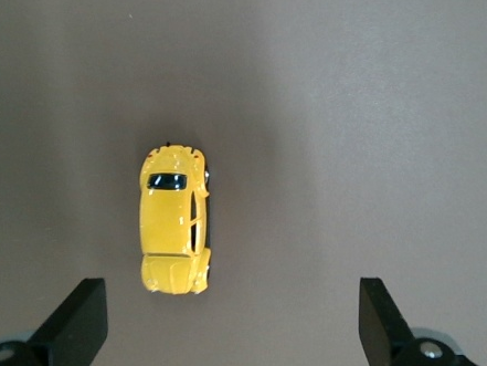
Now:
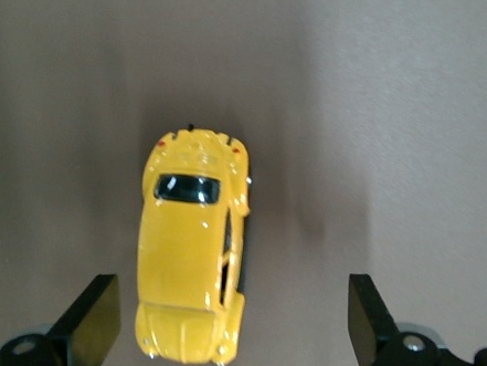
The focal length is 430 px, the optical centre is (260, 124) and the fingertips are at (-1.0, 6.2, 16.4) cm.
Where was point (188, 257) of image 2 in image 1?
[170, 223]
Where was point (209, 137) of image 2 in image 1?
[179, 149]
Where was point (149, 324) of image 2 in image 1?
[150, 269]
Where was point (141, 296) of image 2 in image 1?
[144, 251]
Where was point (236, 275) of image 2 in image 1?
[203, 234]
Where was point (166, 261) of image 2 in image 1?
[156, 227]
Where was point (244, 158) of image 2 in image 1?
[202, 161]
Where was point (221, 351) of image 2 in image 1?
[196, 283]
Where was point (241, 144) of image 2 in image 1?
[200, 152]
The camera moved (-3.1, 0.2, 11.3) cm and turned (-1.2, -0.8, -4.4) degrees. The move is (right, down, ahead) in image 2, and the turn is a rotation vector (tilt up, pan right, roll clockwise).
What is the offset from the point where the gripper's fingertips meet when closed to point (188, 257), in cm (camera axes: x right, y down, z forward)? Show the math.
Match in image 1: (170, 223)
Lens distortion: small
With the camera's turn undone = (170, 223) rotated by (1.2, 0.8, 4.4) degrees = (170, 206)
Disparity in y = 206 − 257 = -51 px
Pixels from centre = 206 − 124 = 82 px
Depth = (focal length × move down − pixels from centre × move ahead) ÷ disparity = (430 × 0.2 − 82 × 11.3) ÷ (-51) = (86 − 926.6) ÷ (-51) = -840.6 ÷ (-51) = 16.5 cm
Right of the camera = (x − centre x) × depth ÷ focal length = (188 − 260) × 16.5 ÷ 430 = -2.8 cm
Down from the camera = (y − centre y) × depth ÷ focal length = (257 − 124) × 16.5 ÷ 430 = 5.1 cm
From the fingertips = (right, down, depth) − fingertips = (-2.8, 5.1, 16.5) − (-1.0, 6.2, 16.4) = (-1.8, -1.1, 0.1) cm
Would the fingertips close on that exact spot? maybe
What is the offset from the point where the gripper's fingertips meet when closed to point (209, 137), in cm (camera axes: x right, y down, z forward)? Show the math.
Match in image 1: (179, 149)
Lens distortion: small
With the camera's turn undone = (179, 149) rotated by (1.2, 0.8, 4.4) degrees = (184, 134)
Disparity in x = 184 − 209 = -25 px
Pixels from centre = 184 − 260 = -76 px
Depth = (focal length × move right − pixels from centre × move ahead) ÷ disparity = (430 × (-3.1) − (-76) × 11.3) ÷ (-25) = (-1333 − (-858.8)) ÷ (-25) = -474.2 ÷ (-25) = 19.0 cm
Right of the camera = (x − centre x) × depth ÷ focal length = (209 − 260) × 19.0 ÷ 430 = -2.3 cm
Down from the camera = (y − centre y) × depth ÷ focal length = (137 − 124) × 19.0 ÷ 430 = 0.6 cm
From the fingertips = (right, down, depth) − fingertips = (-2.3, 0.6, 19.0) − (-1.0, 6.2, 16.4) = (-1.3, -5.6, 2.6) cm
Would the fingertips close on that exact spot? no
